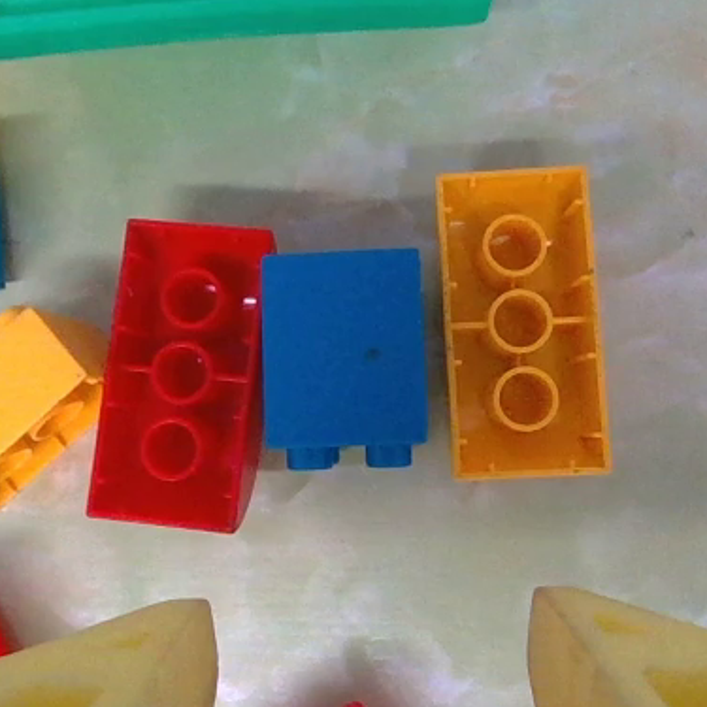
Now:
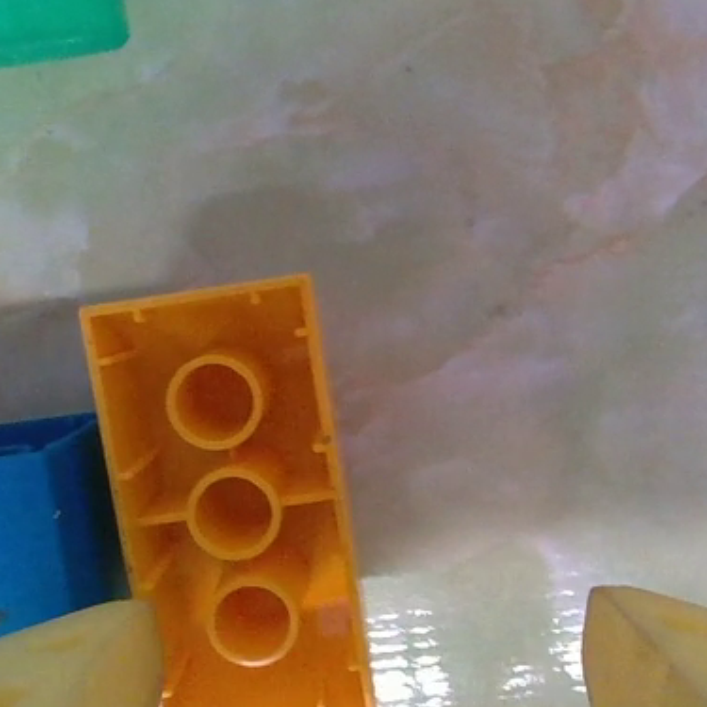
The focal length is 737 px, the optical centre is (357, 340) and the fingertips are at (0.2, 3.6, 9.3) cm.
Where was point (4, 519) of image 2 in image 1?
[390, 288]
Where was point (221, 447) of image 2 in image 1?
[517, 274]
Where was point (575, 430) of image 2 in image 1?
out of view
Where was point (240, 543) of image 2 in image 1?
[521, 343]
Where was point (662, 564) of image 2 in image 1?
out of view
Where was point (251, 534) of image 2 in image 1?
[528, 340]
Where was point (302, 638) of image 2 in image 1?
[559, 414]
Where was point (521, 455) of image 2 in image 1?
[702, 338]
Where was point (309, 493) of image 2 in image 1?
[569, 317]
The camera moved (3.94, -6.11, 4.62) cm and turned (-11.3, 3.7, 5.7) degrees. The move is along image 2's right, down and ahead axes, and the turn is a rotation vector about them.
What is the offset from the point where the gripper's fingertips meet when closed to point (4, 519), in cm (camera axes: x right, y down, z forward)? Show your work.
Match in image 1: (390, 288)
Lens distortion: small
Without the rotation = (390, 288) rotated by (11.3, -3.7, -5.7) degrees = (330, 137)
Disparity in y = 137 - 519 = -382 px
Pixels from centre = 137 - 340 = -203 px
Depth = (focal length · move down - pixels from centre · move ahead) / disparity = (737 · (-6.11) - (-203) · 4.62) / (-382) = (-4503.07 - (-937.86)) / (-382) = -3565.21 / (-382) = 9.3 cm
Right of the camera = (x - centre x) · depth / focal length = (4 - 357) · 9.3 / 737 = -4.5 cm
Down from the camera = (y - centre y) · depth / focal length = (519 - 340) · 9.3 / 737 = 2.3 cm
From the fingertips = (right, down, depth) - fingertips = (-4.5, 2.3, 9.3) - (0.2, 3.6, 9.3) = (-4.7, -1.3, 0.0) cm
If I closed now, would that point be between the fingertips? maybe
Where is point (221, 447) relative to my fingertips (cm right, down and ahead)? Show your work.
Match in image 1: (517, 274)
Lens distortion: small
Without the rotation = (517, 274) rotated by (11.3, -3.7, -5.7) degrees = (458, 111)
Disparity in y = 111 - 447 = -336 px
Pixels from centre = 111 - 340 = -229 px
Depth = (focal length · move down - pixels from centre · move ahead) / disparity = (737 · (-6.11) - (-229) · 4.62) / (-336) = (-4503.07 - (-1057.98)) / (-336) = -3445.09 / (-336) = 10.3 cm
Right of the camera = (x - centre x) · depth / focal length = (221 - 357) · 10.3 / 737 = -1.9 cm
Down from the camera = (y - centre y) · depth / focal length = (447 - 340) · 10.3 / 737 = 1.5 cm
From the fingertips = (right, down, depth) - fingertips = (-1.9, 1.5, 10.3) - (0.2, 3.6, 9.3) = (-2.1, -2.1, 1.0) cm
If I closed now, would that point be between the fingertips? no
